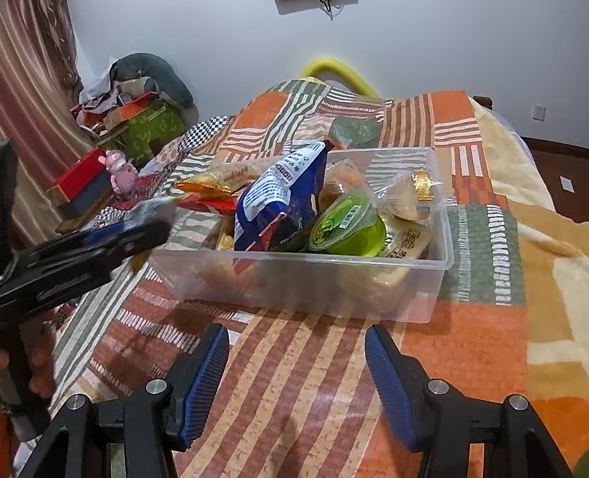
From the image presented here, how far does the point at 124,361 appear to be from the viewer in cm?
25.0

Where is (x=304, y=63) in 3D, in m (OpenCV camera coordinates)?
(0.054, -0.978, 1.382)

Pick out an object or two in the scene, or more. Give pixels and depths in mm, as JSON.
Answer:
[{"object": "bin", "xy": [303, 273], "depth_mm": 194}, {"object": "pink toy", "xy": [121, 173], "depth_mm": 1009}, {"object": "green jelly cup", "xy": [347, 227], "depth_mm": 187}]

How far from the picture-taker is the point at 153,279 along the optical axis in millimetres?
341

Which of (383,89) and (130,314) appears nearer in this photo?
(130,314)

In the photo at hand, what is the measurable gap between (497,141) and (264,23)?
4.539 ft

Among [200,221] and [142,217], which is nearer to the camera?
[142,217]

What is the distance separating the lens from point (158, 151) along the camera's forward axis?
4.190 ft

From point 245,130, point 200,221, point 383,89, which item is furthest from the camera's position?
point 383,89

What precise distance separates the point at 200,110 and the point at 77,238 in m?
1.804

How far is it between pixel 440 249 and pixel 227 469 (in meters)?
0.203

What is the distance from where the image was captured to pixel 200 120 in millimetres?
1767

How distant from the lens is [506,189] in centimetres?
36.9

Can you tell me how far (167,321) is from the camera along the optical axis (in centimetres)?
27.0

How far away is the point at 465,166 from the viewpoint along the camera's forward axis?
0.428 metres

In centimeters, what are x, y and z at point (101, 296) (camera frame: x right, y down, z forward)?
(-27.3, 7.5, 33.4)

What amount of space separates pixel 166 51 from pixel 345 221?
190.3 centimetres

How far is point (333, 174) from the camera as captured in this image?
24.6 centimetres
